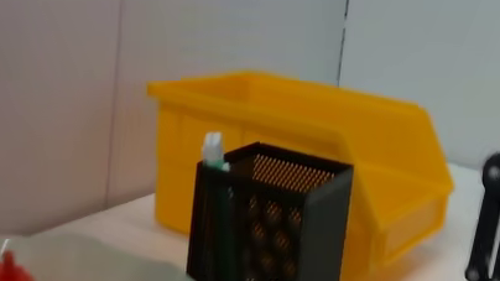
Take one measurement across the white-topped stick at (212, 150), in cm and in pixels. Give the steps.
Physical size ≈ 1.8 cm
Endpoints: (212, 133), (212, 165)
Apparent size = 165 − 133 = 32 px
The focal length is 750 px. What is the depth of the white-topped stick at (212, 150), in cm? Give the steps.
Distance from the camera = focal length × physical size / apparent size = 750 × 1.8 / 32 = 42.2 cm
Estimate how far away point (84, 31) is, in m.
0.61
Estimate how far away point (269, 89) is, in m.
0.70
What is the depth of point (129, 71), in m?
0.66
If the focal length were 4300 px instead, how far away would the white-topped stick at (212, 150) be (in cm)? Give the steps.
Distance from the camera = focal length × physical size / apparent size = 4300 × 1.8 / 32 = 241.9 cm
